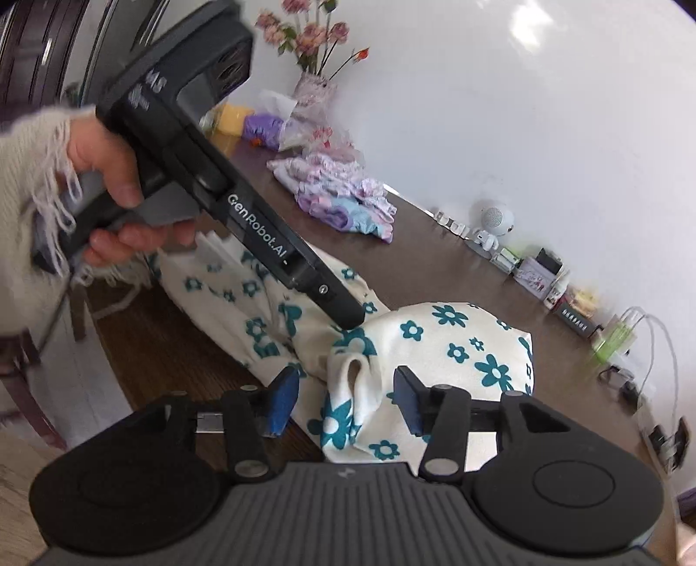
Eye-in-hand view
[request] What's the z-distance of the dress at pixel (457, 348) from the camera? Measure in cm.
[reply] 19.5cm or so.
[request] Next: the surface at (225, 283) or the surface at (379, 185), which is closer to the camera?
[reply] The surface at (225, 283), by the look of it.
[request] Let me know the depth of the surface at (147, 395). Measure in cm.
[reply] Roughly 14.4cm.
